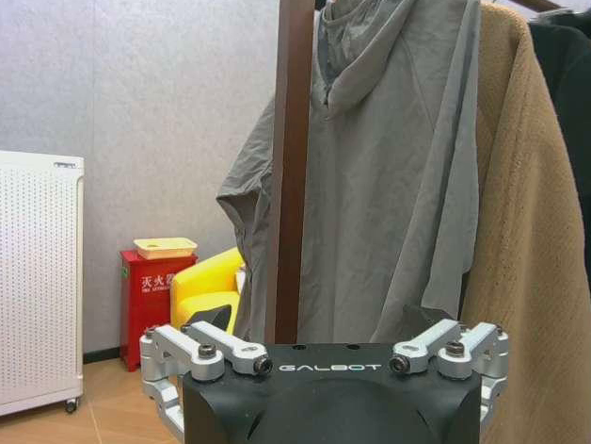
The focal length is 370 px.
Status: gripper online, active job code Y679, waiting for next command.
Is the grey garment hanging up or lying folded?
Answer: Hanging up
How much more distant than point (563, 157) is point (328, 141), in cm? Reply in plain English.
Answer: 19.6cm.
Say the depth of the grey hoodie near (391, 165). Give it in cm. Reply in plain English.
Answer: 44.1cm or so.
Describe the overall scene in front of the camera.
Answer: A black and silver robot gripper points toward clothes hanging beside a dark brown upright post, including a grey hooded top and a tan fuzzy garment. Behind them are a grey wall, a red box with a yellow tray on top, a yellow chair, and a white perforated panel on wheels. The floor is a light brown colour.
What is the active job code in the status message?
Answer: The active job code is Y679.
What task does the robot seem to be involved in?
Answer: Handling clothes on a rack
